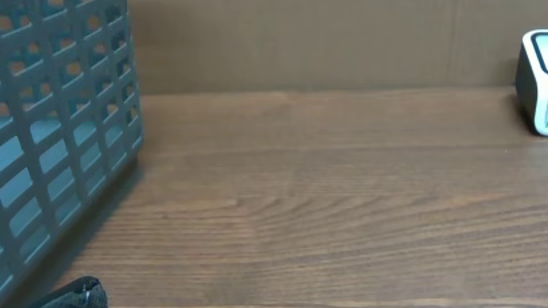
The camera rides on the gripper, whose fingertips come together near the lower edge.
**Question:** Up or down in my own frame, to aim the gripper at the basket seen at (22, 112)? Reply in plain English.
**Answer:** Go down.

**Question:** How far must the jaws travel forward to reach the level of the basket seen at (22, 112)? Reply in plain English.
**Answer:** 16.8 centimeters more.

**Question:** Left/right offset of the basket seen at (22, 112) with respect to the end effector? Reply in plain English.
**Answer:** 18.3 centimeters to the left.

